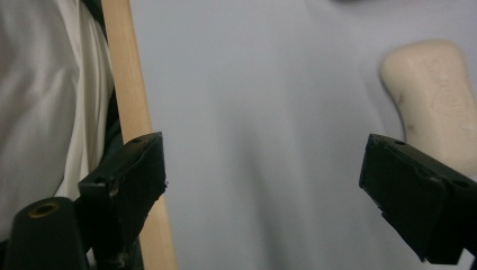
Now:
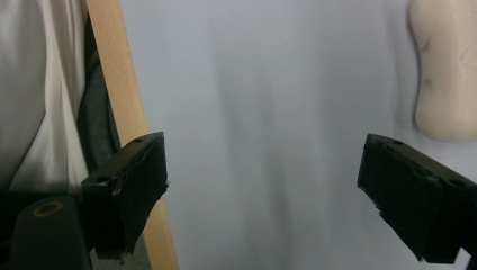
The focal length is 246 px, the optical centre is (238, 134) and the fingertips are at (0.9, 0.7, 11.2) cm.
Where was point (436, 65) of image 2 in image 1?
[413, 113]
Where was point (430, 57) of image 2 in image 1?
[406, 107]
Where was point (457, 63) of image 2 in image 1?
[429, 110]
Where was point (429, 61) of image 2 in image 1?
[406, 110]
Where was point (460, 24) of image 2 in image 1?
[422, 80]
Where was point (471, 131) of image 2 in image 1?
[460, 165]
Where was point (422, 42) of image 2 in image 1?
[397, 96]
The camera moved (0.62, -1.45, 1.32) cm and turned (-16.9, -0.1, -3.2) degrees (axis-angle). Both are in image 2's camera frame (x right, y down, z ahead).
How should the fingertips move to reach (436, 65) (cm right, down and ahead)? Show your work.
Match in image 1: (413, 113)
Lens distortion: small
Corrected for the turn = (413, 113) rotated by (16.9, 0.1, 3.2) degrees = (428, 47)
Shift in y = 47 - 65 = -18 px
Pixels from centre = 47 - 134 = -87 px
Depth = (focal length × move down - pixels from centre × move ahead) / shift = (246 × (-1.45) - (-87) × 1.32) / (-18) = (-356.7 - (-114.84)) / (-18) = -241.86 / (-18) = 13.4 cm
Right of the camera ≈ 11.0 cm
Down from the camera ≈ -3.8 cm
From the fingertips = (right, down, depth) - fingertips = (11.0, -3.8, 13.4) - (0.9, 0.7, 11.2) = (10.1, -4.5, 2.2) cm
If I closed now, would that point be between the fingertips? no
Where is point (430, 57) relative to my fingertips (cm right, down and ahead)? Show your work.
Match in image 1: (406, 107)
Lens distortion: small
Corrected for the turn = (406, 107) rotated by (16.9, 0.1, 3.2) degrees = (423, 39)
Shift in y = 39 - 57 = -18 px
Pixels from centre = 39 - 134 = -95 px
Depth = (focal length × move down - pixels from centre × move ahead) / shift = (246 × (-1.45) - (-95) × 1.32) / (-18) = (-356.7 - (-125.4)) / (-18) = -231.3 / (-18) = 12.9 cm
Right of the camera = (x - centre x) × depth / focal length = (430 - 238) × 12.9 / 246 = 10.1 cm
Down from the camera = (y - centre y) × depth / focal length = (57 - 134) × 12.9 / 246 = -4.0 cm
From the fingertips = (right, down, depth) - fingertips = (10.1, -4.0, 12.9) - (0.9, 0.7, 11.2) = (9.2, -4.7, 1.7) cm
If I closed now, would that point be between the fingertips? no
